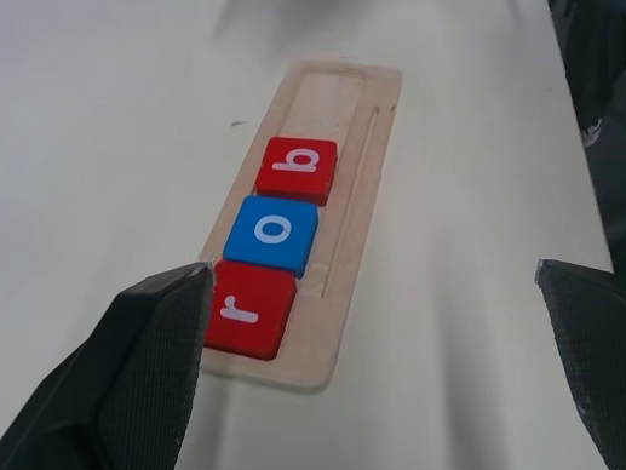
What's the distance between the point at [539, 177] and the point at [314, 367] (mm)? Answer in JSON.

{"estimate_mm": 124}

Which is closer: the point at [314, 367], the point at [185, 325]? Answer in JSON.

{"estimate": "point at [185, 325]"}

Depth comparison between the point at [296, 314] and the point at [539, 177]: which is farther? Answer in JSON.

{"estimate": "point at [539, 177]"}

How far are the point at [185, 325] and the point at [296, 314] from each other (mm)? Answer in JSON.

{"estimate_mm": 79}

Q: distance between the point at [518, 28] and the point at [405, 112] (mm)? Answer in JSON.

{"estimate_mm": 96}

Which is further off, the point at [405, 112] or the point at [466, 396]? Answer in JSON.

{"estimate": "point at [405, 112]"}

